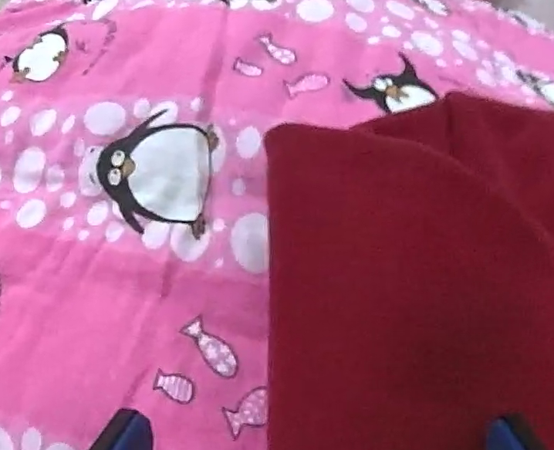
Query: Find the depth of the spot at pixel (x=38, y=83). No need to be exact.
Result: Roughly 0.20 metres from the viewpoint.
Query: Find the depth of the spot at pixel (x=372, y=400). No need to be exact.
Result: Roughly 0.11 metres from the viewpoint.
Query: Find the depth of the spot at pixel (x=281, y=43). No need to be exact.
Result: Roughly 0.21 metres from the viewpoint.
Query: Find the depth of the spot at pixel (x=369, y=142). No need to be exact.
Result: Roughly 0.14 metres from the viewpoint.
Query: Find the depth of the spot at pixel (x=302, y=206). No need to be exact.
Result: Roughly 0.14 metres from the viewpoint.
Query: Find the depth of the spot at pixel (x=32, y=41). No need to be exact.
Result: Roughly 0.22 metres from the viewpoint.
